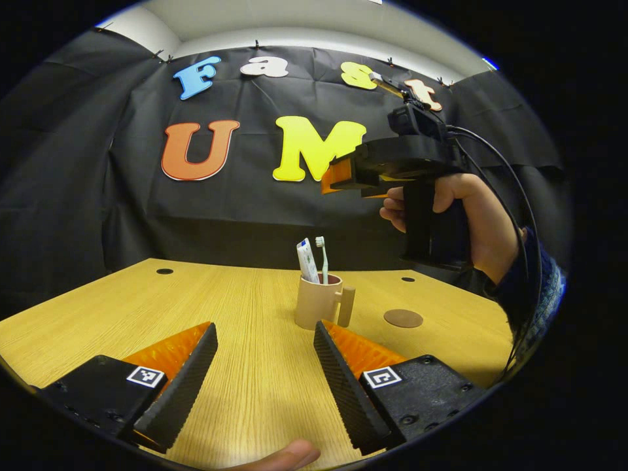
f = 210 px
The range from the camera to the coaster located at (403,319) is 36.6 cm.
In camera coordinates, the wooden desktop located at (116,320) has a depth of 17.9 cm.
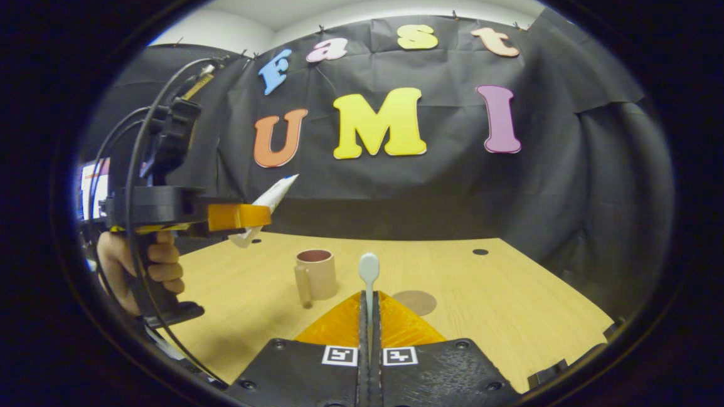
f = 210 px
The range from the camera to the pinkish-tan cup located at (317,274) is 35.3 cm.
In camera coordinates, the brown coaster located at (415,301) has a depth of 34.8 cm.
